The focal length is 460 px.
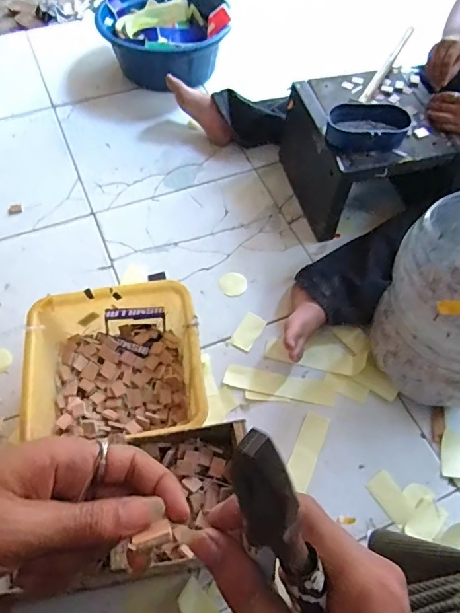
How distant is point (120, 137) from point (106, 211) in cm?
23.2

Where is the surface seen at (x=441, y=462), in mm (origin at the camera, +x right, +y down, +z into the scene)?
(353, 260, 774)

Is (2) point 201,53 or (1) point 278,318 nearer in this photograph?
(1) point 278,318

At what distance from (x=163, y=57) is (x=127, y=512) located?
46.45 inches

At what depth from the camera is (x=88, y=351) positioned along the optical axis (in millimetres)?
815

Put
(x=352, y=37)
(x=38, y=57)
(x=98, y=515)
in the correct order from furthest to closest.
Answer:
(x=352, y=37), (x=38, y=57), (x=98, y=515)

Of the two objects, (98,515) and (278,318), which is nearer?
(98,515)

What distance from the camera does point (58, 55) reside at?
1.26 metres

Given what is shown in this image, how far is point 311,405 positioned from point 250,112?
69.1 cm

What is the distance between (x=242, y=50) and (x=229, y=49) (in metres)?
0.04

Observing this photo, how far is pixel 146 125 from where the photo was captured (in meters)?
1.18

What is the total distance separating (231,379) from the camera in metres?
0.84

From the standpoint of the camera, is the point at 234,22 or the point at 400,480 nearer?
the point at 400,480

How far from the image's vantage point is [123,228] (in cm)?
100.3

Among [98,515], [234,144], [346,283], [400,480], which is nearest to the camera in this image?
[98,515]

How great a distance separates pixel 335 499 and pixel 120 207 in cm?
73.2

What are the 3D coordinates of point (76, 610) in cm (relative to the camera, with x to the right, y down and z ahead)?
(-21.7, 43.2, 65.9)

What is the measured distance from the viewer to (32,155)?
43.83 inches

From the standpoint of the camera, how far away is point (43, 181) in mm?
1066

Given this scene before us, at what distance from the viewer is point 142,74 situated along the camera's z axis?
119.0 cm

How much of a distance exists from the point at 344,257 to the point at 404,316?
0.23 metres

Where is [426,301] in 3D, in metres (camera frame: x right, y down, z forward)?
(0.263, -0.007, 0.622)

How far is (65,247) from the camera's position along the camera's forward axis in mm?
976
